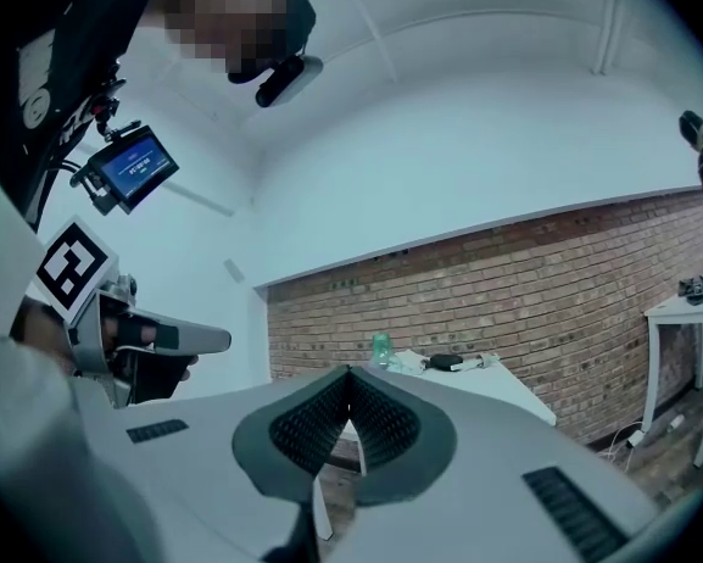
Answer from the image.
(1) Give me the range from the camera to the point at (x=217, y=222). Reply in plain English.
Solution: Estimated at 4.6 feet.
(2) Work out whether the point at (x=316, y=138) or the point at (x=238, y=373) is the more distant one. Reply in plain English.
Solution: The point at (x=316, y=138) sits farther back.
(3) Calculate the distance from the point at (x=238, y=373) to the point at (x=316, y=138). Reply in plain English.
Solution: It comes to 7.7 feet.
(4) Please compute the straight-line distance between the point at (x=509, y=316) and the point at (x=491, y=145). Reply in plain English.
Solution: Approximately 3.4 feet.
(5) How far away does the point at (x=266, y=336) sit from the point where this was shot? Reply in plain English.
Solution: About 5.1 feet.
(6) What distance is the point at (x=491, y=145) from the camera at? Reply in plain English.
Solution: Around 2.7 feet.
